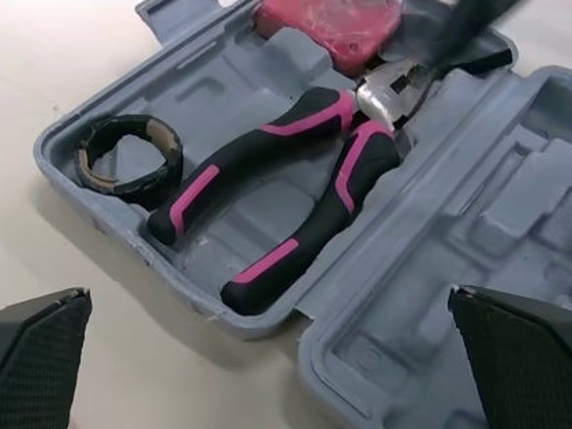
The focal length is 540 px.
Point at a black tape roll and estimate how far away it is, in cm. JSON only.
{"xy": [154, 187], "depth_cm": 20.7}
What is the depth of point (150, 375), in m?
0.196
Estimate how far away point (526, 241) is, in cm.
21.3
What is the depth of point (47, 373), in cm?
7.9
